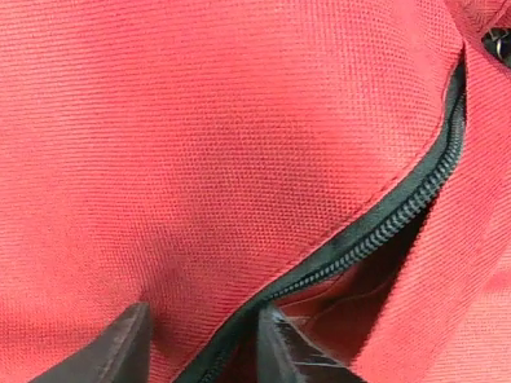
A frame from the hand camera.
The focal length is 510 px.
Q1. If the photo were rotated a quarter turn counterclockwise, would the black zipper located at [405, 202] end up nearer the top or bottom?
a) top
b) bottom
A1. a) top

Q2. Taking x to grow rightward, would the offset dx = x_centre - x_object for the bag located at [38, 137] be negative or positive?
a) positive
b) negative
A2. a) positive

